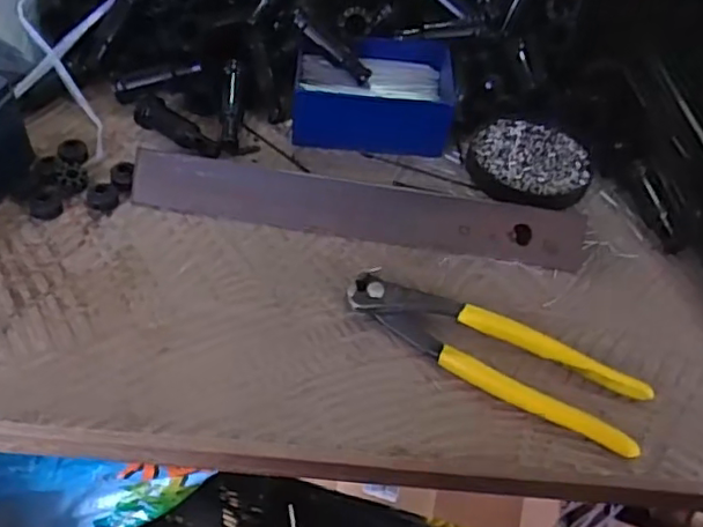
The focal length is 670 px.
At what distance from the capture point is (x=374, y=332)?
38.3cm

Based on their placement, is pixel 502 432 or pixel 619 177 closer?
pixel 502 432

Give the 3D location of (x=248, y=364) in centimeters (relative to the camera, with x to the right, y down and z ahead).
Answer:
(-5.6, 5.5, 36.1)

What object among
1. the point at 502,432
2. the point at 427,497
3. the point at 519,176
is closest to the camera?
the point at 502,432

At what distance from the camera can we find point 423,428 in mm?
346

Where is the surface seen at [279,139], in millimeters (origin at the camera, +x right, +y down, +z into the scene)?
(-53, -91, 486)

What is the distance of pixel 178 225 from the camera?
422 mm

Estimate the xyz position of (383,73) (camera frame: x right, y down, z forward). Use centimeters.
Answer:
(2.3, -14.2, 50.3)

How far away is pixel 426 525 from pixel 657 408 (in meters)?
0.758

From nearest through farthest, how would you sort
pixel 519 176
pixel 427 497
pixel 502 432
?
pixel 502 432 → pixel 519 176 → pixel 427 497

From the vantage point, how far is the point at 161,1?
0.490 m

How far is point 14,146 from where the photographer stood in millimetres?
425

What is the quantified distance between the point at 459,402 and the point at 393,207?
134mm

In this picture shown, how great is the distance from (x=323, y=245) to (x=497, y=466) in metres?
0.167

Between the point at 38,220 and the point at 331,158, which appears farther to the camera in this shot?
the point at 331,158

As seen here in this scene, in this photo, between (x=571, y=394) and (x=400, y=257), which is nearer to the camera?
(x=571, y=394)

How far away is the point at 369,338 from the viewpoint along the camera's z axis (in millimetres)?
381

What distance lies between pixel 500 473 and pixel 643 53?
1.102 ft

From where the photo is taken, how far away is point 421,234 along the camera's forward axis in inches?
16.76

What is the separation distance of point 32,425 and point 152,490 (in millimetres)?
444

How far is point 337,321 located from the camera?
1.266ft

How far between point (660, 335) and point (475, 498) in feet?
1.882

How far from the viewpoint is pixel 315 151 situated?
0.483 metres
